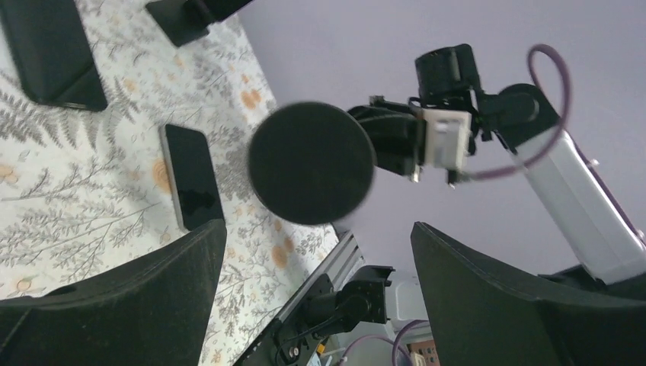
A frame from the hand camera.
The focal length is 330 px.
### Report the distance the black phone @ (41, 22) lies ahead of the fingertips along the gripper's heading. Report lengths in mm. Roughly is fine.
253

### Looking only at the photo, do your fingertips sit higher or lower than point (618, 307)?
higher

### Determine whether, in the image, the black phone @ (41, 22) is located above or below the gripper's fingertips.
above

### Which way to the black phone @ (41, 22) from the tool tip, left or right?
left

